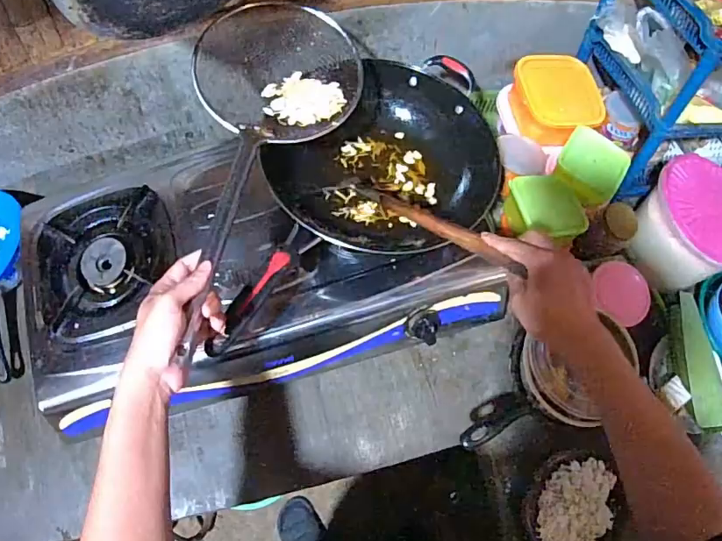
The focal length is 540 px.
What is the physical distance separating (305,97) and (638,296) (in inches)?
23.57

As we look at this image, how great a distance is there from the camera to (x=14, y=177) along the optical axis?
0.78 meters

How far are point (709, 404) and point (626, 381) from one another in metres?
0.52

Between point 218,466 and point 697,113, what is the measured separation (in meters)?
0.96

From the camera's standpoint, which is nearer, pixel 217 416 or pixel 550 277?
pixel 550 277

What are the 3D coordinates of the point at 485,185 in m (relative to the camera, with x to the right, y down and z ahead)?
(0.162, -0.114, 0.690)

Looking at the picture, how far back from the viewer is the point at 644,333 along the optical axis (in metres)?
0.83

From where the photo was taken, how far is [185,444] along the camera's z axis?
733 millimetres

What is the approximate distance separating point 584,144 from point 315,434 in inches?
24.55

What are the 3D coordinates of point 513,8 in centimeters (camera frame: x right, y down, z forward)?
(24.8, -44.2, 79.8)

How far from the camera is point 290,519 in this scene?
1277mm

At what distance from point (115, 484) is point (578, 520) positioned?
2.162 feet

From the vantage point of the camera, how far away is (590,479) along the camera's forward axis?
0.72 meters

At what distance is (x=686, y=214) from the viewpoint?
742 millimetres

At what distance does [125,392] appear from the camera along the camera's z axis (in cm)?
41.3

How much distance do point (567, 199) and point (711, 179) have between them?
0.28 meters

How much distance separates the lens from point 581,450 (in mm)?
741

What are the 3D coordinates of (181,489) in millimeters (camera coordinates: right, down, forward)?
(-263, 311, 706)

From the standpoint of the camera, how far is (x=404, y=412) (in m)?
0.78
